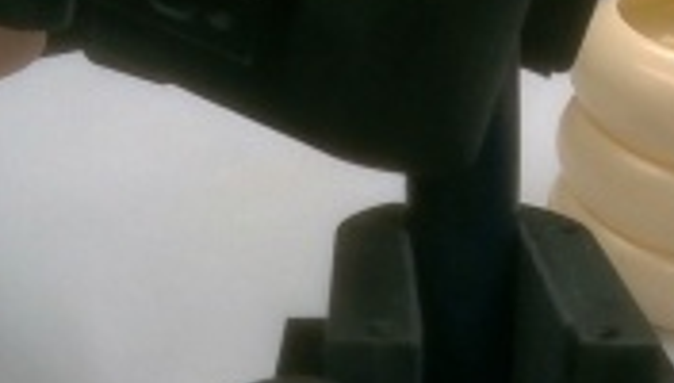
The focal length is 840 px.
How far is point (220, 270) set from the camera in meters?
0.314

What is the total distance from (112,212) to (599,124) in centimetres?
19.5

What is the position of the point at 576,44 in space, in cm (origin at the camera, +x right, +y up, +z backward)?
(3.3, 2.0, -11.3)

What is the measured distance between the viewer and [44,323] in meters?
0.292

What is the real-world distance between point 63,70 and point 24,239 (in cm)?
14.6

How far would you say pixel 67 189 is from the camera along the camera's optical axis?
358 mm

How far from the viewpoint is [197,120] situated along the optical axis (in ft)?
1.330

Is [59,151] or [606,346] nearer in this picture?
[606,346]

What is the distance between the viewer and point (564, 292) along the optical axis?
0.074 meters

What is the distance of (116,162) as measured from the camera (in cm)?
37.7

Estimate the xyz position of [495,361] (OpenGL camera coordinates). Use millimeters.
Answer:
(17, -18, -85)

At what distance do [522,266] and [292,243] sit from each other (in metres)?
0.246

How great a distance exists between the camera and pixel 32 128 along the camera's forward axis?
40.0 centimetres

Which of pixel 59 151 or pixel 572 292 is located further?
pixel 59 151

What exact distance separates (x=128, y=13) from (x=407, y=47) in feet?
0.089

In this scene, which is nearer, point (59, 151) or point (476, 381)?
point (476, 381)

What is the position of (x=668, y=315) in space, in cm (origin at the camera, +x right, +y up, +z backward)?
(10.9, -4.1, -26.8)

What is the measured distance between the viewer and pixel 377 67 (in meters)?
0.070

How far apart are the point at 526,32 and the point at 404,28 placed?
0.050 m

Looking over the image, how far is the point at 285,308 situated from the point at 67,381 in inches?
2.98

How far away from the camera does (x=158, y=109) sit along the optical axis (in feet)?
1.361
